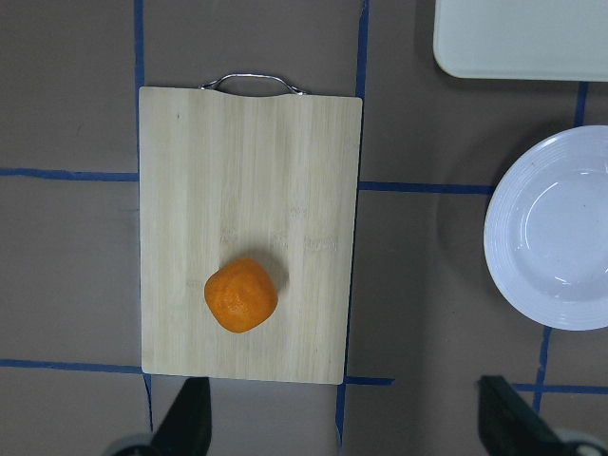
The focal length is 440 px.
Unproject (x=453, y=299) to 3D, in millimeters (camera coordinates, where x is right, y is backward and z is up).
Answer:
(163, -510, -84)

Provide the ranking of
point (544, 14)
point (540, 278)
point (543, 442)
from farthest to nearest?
point (540, 278) → point (544, 14) → point (543, 442)

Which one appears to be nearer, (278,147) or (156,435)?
(156,435)

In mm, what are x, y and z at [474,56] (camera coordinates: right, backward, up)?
(167, -456, 175)

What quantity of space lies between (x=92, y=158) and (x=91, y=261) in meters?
0.117

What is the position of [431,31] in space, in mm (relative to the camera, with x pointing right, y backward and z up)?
(123, -453, 199)

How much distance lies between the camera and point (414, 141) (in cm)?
47.8

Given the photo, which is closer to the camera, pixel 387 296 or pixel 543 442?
pixel 543 442

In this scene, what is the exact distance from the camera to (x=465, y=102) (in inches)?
18.44

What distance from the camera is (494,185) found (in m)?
0.486

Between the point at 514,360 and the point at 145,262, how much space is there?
1.447 feet

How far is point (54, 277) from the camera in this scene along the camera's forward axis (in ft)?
1.675

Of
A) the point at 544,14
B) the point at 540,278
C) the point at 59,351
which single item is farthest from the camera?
the point at 59,351

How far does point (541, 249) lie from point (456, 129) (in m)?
0.162

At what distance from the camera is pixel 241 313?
451mm

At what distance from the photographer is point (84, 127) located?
0.480m

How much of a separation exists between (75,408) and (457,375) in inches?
18.28

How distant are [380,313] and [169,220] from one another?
25.9cm

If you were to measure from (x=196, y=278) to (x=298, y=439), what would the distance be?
0.234m

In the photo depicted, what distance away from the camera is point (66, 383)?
1.753 feet

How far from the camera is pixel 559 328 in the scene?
1.610ft

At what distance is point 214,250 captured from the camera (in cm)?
49.3

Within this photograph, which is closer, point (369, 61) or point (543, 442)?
point (543, 442)
